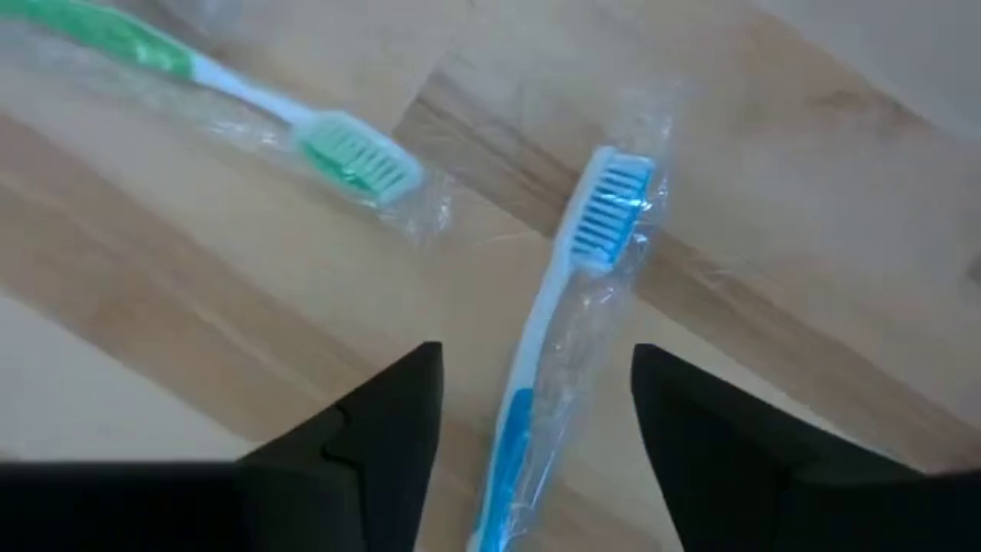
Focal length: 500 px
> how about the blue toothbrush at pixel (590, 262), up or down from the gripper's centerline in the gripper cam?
In the wrist camera frame, the gripper points at the blue toothbrush at pixel (590, 262) by going up.
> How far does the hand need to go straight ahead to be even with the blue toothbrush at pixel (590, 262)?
Along the tool axis, the blue toothbrush at pixel (590, 262) sits beyond the tool tip by 2.4 cm.
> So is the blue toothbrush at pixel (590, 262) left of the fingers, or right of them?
To bring the tool in line with the blue toothbrush at pixel (590, 262), nudge it right.
